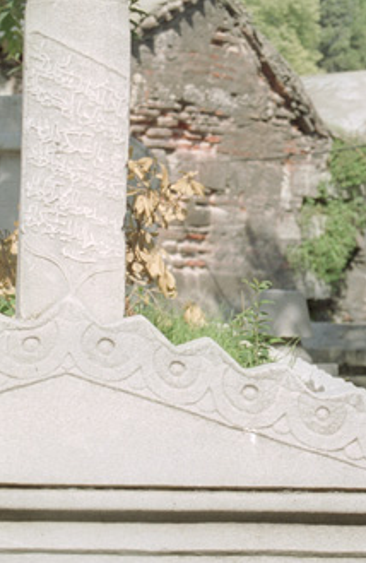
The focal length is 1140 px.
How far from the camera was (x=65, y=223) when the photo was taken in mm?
2516

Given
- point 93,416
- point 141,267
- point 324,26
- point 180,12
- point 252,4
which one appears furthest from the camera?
point 324,26

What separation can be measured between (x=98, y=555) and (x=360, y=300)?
11.6 metres

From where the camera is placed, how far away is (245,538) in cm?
230

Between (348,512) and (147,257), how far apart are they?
956 millimetres

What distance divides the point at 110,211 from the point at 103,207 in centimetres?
2

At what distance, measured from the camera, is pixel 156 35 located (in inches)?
462

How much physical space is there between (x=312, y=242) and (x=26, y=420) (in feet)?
37.0

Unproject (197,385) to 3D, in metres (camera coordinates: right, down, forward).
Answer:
(0.03, 0.20, 2.25)

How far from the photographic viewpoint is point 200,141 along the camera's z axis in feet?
40.5

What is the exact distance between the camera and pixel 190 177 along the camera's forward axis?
3101 mm

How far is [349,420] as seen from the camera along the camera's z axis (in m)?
2.27

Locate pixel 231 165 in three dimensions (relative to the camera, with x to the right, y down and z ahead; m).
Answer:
(0.54, -1.29, 12.63)

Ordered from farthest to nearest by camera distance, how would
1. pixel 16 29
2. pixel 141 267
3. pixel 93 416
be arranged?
1. pixel 16 29
2. pixel 141 267
3. pixel 93 416

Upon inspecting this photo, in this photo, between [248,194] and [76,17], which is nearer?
[76,17]

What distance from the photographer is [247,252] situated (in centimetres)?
1277

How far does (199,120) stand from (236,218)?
1.18 meters

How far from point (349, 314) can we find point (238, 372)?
1149 cm

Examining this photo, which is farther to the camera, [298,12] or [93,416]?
[298,12]

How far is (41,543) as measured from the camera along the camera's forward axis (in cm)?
226

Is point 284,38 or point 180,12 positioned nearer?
point 180,12

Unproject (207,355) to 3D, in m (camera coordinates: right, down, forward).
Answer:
(0.05, 0.14, 2.26)

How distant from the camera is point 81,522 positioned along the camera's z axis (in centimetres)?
226
